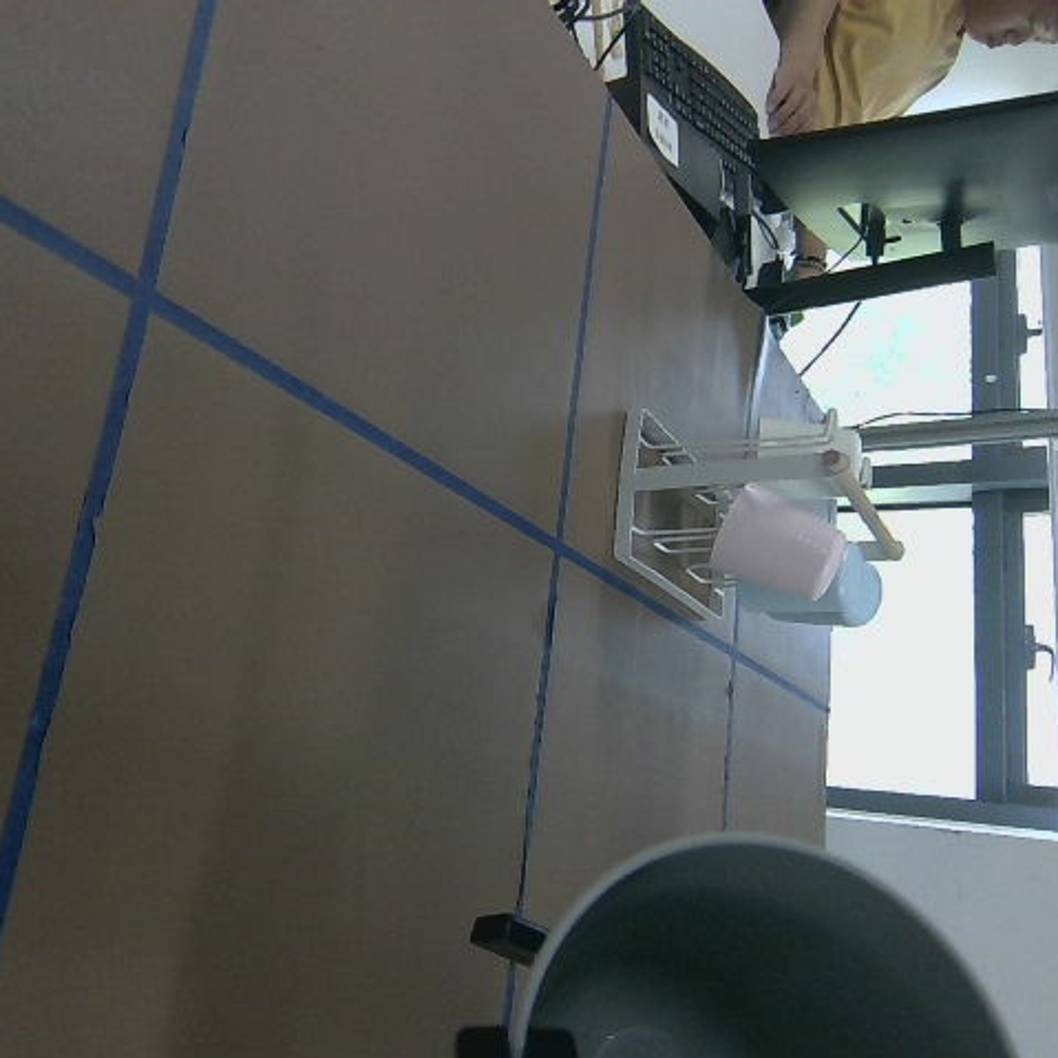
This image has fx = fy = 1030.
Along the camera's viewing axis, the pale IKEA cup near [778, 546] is 0.777 m out.
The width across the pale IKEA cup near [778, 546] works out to 0.064 m.
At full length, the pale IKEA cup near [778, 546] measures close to 0.091 m.
